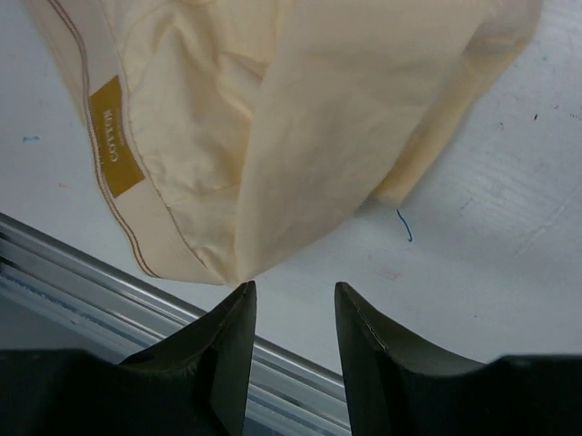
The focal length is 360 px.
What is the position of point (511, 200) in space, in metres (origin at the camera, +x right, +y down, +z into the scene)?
(0.106, -0.012, 0.177)

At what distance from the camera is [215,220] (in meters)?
0.17

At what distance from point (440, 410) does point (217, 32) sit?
0.594ft

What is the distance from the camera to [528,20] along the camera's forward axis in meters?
0.14

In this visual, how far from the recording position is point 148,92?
16.6 cm

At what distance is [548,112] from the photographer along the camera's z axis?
0.508 feet

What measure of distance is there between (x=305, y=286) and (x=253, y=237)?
3.58 inches

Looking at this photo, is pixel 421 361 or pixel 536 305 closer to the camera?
pixel 421 361

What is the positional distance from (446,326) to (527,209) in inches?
3.50

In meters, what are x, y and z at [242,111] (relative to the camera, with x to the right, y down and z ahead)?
(-0.027, -0.054, 0.172)

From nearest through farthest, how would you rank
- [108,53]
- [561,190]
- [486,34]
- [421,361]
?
[421,361] → [486,34] → [561,190] → [108,53]

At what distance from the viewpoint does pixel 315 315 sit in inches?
9.92

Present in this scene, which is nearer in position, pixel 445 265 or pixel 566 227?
pixel 566 227

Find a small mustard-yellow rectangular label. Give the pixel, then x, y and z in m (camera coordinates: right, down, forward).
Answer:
(115, 136), at (-0.090, -0.043, 0.174)

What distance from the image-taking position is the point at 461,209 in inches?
7.34

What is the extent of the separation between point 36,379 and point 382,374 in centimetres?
6.0

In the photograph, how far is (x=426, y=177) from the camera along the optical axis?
184 millimetres

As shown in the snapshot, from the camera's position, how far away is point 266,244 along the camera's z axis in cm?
16.6
